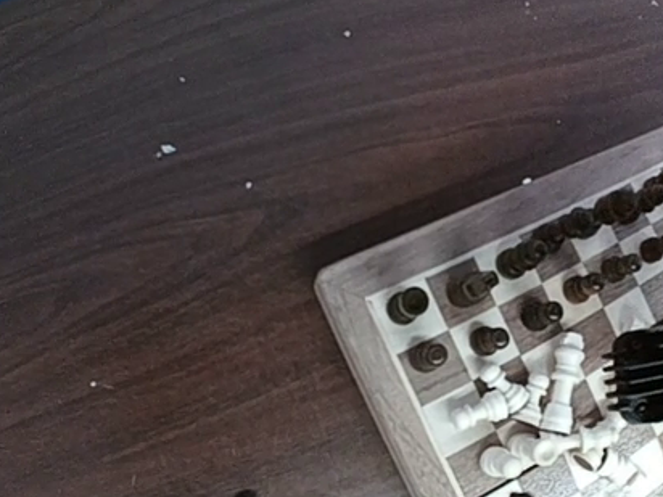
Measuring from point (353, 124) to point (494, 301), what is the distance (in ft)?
0.444

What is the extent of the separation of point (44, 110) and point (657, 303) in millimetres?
404

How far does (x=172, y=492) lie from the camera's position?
0.880ft

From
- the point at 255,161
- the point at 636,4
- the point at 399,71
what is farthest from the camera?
the point at 636,4

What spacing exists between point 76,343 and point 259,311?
10.8 cm

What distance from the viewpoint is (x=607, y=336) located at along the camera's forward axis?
0.923 ft

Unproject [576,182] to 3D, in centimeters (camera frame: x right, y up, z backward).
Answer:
(14.7, 4.0, -30.2)

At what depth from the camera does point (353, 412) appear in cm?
28.6

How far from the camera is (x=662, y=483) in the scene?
0.263 m

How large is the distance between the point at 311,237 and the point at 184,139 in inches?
3.84

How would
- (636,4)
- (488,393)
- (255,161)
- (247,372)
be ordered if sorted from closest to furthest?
1. (488,393)
2. (247,372)
3. (255,161)
4. (636,4)

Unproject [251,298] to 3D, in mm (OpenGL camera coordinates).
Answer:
(-44, -27, -296)

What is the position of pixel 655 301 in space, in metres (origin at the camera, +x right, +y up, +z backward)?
(0.197, -0.033, -0.289)

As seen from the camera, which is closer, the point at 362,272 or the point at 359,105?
the point at 362,272

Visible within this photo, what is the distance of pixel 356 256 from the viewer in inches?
11.08

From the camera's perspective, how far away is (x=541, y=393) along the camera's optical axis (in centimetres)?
26.0

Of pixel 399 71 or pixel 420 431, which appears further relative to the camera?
pixel 399 71

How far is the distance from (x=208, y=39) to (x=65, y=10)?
113 mm

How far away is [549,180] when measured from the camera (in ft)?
0.988

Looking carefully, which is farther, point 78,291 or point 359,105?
point 359,105

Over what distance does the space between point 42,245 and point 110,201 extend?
1.95 inches

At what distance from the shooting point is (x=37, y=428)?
26.9 cm

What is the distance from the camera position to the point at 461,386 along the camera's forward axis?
26.9 centimetres
